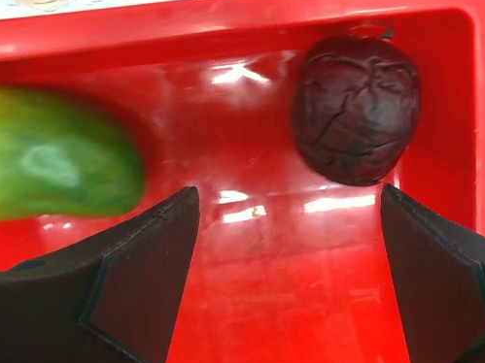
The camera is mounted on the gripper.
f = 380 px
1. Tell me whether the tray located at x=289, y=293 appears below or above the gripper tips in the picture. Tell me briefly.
The tray located at x=289, y=293 appears below the gripper tips in the picture.
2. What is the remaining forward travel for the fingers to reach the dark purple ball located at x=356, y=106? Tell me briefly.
Approximately 3.4 centimetres.
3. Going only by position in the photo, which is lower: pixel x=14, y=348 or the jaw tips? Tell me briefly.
In the photo, pixel x=14, y=348 appears lower than the jaw tips.
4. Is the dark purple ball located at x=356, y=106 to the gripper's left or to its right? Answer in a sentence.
That's right.
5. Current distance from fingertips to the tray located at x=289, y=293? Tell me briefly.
Around 11.7 centimetres to the tray located at x=289, y=293.
